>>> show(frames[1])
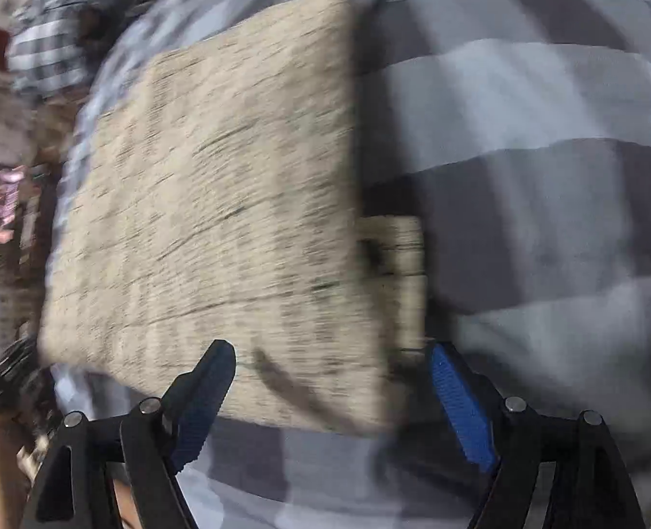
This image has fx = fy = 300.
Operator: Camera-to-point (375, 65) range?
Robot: I'd estimate 17.3cm.
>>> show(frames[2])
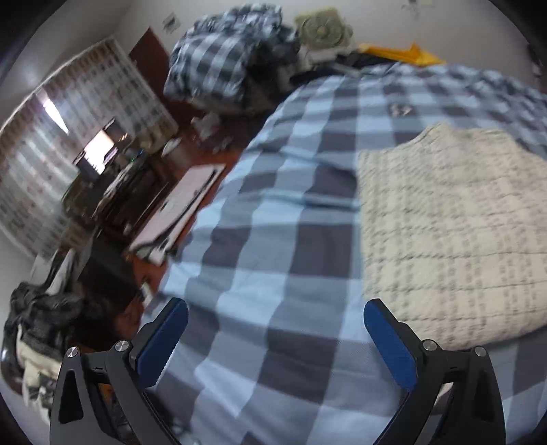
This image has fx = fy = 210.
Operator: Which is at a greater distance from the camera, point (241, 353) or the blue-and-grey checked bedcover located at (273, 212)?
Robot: The blue-and-grey checked bedcover located at (273, 212), by depth.
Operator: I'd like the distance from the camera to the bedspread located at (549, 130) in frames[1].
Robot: Approximately 12.3cm.
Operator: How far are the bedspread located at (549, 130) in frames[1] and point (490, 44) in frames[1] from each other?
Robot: Looks like 7.8cm.
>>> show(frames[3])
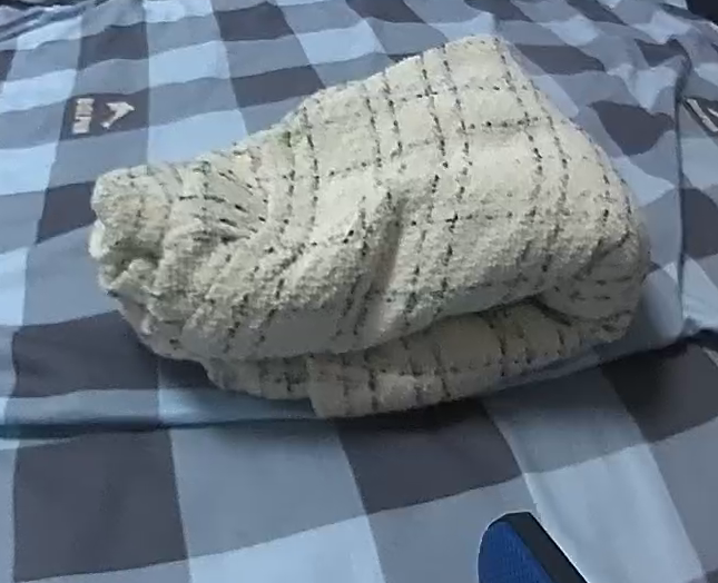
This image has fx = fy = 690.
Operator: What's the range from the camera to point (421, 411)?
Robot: Approximately 34.0cm.
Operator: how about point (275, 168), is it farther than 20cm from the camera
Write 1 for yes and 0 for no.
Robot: 1
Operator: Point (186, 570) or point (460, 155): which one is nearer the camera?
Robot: Going with point (186, 570).
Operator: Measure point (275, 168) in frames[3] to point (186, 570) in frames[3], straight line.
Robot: I get 20.7cm.
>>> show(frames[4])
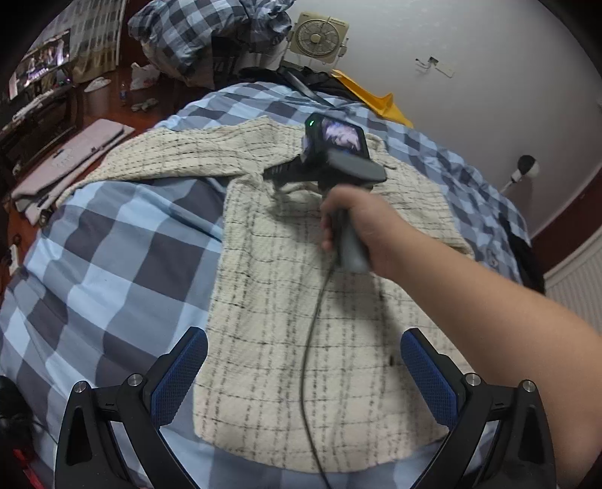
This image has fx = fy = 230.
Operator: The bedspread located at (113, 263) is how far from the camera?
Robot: About 22.9cm.
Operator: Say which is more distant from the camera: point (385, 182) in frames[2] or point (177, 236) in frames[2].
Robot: Point (177, 236) in frames[2].
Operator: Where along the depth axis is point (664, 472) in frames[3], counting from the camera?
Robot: Depth: 32.3cm.
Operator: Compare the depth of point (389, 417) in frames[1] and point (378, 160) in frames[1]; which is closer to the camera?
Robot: That would be point (389, 417) in frames[1].
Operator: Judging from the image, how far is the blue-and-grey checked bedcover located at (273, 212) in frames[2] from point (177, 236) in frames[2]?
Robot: It's about 109.0cm.
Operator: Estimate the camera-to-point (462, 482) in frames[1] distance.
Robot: It's roughly 12.0cm from the lens.
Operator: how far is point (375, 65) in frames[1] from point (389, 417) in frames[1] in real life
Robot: I get 21.5cm.
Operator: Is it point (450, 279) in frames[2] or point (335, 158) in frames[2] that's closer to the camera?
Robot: Going with point (450, 279) in frames[2].
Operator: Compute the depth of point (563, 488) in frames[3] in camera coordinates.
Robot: The camera is 31.2cm from point (563, 488) in frames[3].
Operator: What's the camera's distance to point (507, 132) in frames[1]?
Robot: Maybe 13.4cm.
